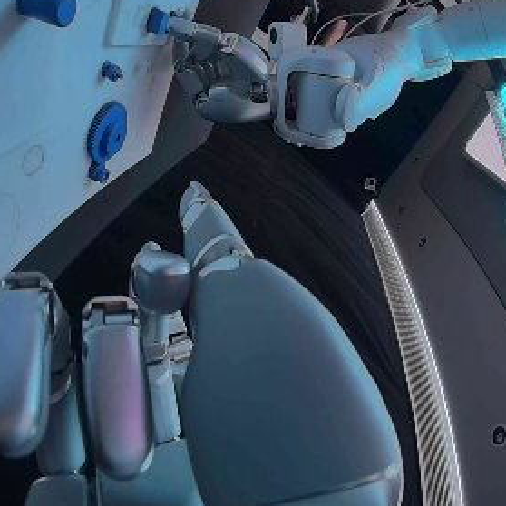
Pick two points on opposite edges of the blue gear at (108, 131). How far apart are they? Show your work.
True size ≈ 7.5 cm
Opposite edges: (90, 174), (120, 104)
Apparent size = √((120 − 90)² + (174 − 104)²) = 76 px
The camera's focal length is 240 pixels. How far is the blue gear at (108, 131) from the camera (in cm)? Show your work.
Distance from the camera = focal length × true size / apparent size = 240 × 7.5 / 76 = 23.7 cm
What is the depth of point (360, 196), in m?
3.06
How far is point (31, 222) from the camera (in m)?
0.20
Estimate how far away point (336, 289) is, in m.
1.53
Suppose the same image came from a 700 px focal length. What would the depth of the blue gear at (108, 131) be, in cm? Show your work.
Distance from the camera = focal length × true size / apparent size = 700 × 7.5 / 76 = 69.1 cm
